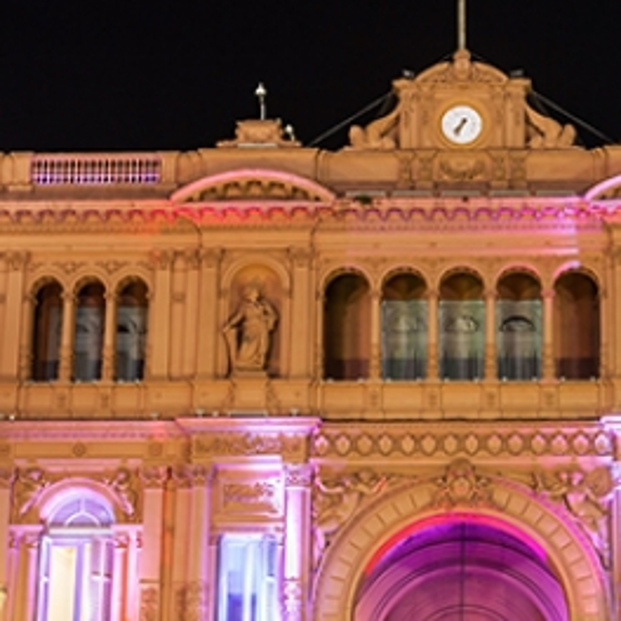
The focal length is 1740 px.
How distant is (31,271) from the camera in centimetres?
4250

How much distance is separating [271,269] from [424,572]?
31.9ft

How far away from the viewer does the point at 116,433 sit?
40.6 metres

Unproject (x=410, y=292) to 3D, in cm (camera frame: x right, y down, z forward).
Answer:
(240, -43, 4198)

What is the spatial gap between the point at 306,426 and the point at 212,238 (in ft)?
17.2

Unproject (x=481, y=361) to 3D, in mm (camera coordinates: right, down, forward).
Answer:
(4027, 1188, 41126)

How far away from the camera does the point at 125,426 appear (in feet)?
133

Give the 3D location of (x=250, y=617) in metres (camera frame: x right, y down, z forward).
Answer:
(-1.36, 6.90, 39.18)

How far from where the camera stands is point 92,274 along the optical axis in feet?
139

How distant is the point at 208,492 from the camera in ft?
130

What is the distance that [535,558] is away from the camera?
1666 inches

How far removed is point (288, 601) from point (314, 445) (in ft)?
11.9

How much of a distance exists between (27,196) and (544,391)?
1319 centimetres

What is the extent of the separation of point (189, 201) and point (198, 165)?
1249 mm

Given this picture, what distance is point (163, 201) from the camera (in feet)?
137

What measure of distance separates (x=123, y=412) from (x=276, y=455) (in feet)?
12.6

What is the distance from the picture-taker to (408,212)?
41166mm

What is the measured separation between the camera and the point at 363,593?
4267cm
